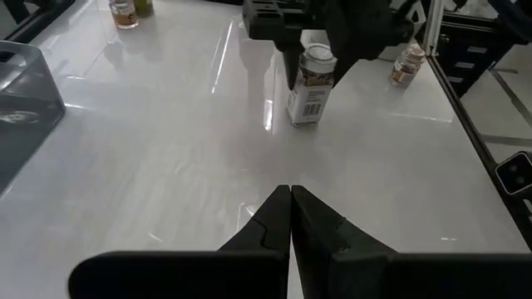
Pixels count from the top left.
the white-lidded spice jar at pixel (314, 79) how wide
Use millimetres.
Answer: roughly 46 millimeters
i need the depth for the white-lidded spice jar at pixel (314, 79)
Use millimetres.
Answer: roughly 320 millimeters
How much does the white-lidded spice jar at pixel (314, 79) measure along its longest side (millimetres)?
Answer: roughly 109 millimeters
